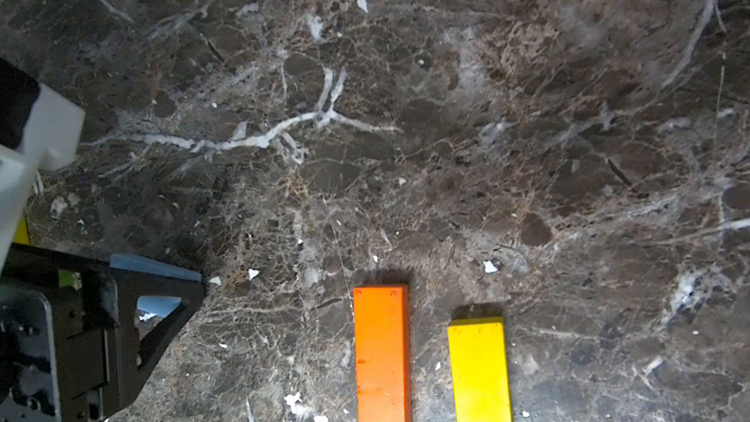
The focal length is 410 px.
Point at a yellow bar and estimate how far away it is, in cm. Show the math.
Pixel: (476, 336)
Endpoints: (456, 414), (511, 408)
Size in pixels = sqrt((511 - 456)^2 + (414 - 408)^2) = 55 px
Real size: about 3.0 cm
Distance from the camera = focal length * real size / size in pixels = 410 * 3.0 / 55 = 22.4 cm
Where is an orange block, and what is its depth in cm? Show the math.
Pixel: (382, 302)
Endpoints: (356, 370), (409, 369)
Size in pixels = sqrt((409 - 356)^2 + (370 - 369)^2) = 53 px
Real size: about 3.1 cm
Distance from the camera = focal length * real size / size in pixels = 410 * 3.1 / 53 = 24.0 cm
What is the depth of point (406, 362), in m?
0.24
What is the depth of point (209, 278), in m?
0.27
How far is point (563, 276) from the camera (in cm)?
22.2
